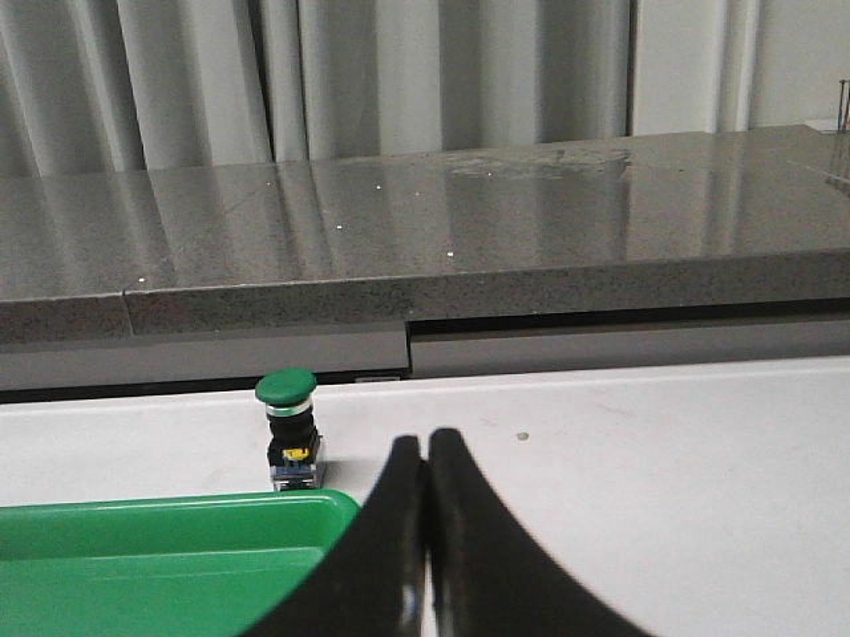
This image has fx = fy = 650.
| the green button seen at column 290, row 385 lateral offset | left by 8.8 cm |
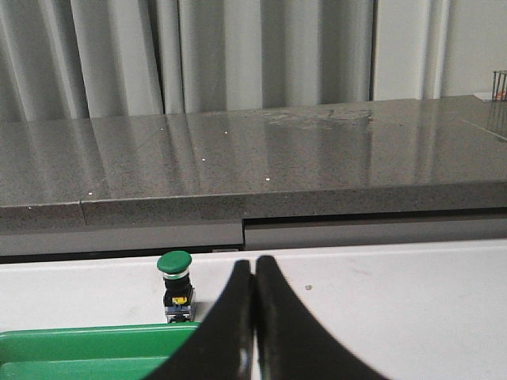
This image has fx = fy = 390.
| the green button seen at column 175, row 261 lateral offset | left by 8.8 cm |
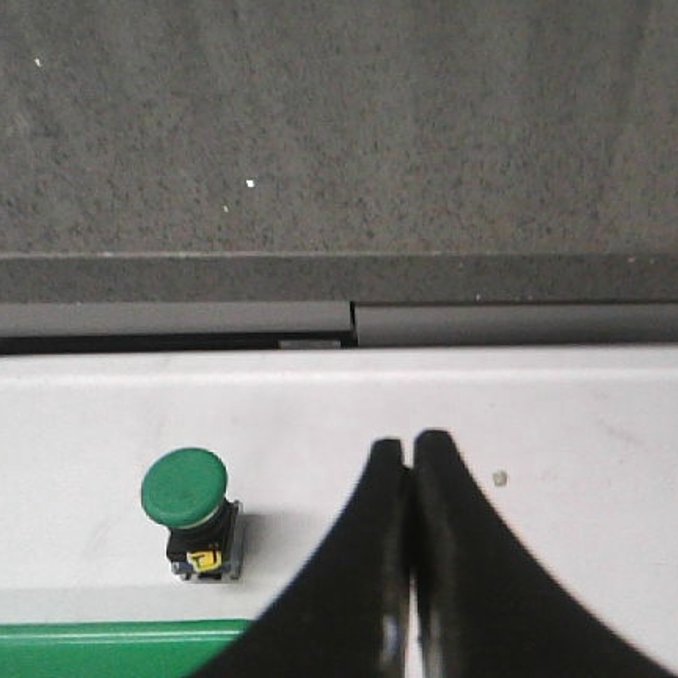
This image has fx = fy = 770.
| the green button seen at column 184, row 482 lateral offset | left by 10.4 cm |
